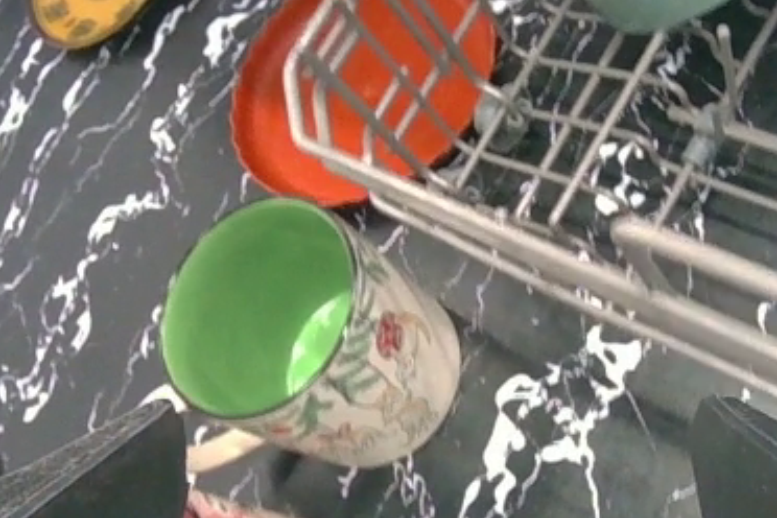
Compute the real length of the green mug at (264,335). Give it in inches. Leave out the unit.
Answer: 5.7
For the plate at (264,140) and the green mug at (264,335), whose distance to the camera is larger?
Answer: plate
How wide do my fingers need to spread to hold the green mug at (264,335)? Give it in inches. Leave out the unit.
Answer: 3.6
